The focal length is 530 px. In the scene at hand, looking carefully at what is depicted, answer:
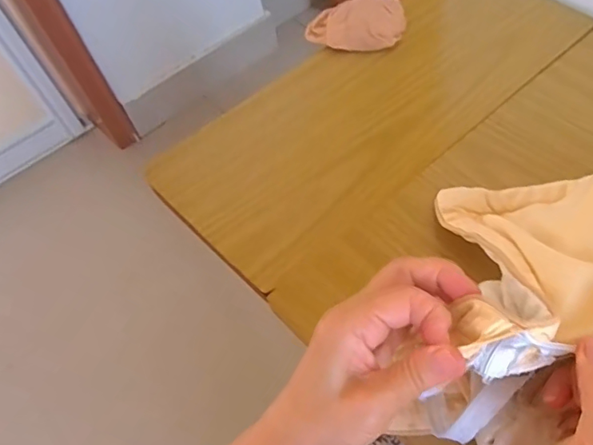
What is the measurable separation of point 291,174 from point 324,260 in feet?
0.308

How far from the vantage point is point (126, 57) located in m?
1.531

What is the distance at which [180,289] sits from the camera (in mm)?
1505

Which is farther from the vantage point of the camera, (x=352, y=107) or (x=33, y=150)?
(x=33, y=150)

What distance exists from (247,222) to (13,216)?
1.315 metres

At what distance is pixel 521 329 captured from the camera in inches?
8.86

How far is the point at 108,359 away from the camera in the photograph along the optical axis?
1452 mm

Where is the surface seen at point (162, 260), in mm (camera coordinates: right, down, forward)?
(-343, 110, 1488)

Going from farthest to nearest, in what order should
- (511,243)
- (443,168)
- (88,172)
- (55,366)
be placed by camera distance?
(88,172), (55,366), (443,168), (511,243)

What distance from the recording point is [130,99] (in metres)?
1.569

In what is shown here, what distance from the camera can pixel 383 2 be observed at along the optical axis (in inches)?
20.95

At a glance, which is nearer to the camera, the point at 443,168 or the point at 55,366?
the point at 443,168

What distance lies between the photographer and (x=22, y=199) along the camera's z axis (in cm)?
159.3

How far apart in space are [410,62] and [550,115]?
141mm

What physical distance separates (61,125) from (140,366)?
719mm

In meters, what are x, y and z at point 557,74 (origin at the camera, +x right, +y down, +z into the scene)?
(0.240, -0.135, 0.469)

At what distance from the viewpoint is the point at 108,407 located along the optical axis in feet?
4.710

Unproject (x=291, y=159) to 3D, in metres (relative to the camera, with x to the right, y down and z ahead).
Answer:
(-0.001, -0.052, 0.469)

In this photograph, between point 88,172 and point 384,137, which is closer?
point 384,137

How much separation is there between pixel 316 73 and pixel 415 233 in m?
0.210

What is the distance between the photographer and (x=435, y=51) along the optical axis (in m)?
0.514

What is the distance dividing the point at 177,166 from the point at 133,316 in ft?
3.584

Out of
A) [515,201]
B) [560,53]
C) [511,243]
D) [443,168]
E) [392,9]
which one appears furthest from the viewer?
[392,9]
